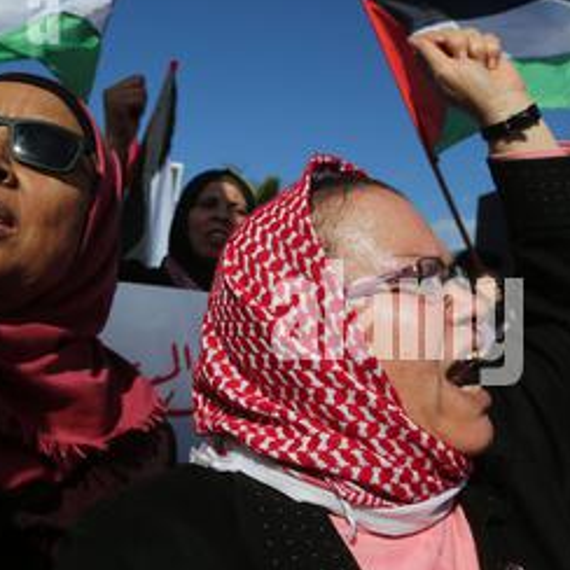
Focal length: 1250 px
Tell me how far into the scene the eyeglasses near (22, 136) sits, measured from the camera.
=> It's roughly 115.0 centimetres from the lens.
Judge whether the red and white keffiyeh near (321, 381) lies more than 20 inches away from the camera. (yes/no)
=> Yes
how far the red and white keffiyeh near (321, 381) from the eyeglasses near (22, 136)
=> About 38.8 centimetres apart.
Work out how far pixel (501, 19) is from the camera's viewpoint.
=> 171.1 centimetres.
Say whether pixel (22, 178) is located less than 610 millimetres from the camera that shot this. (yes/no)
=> No
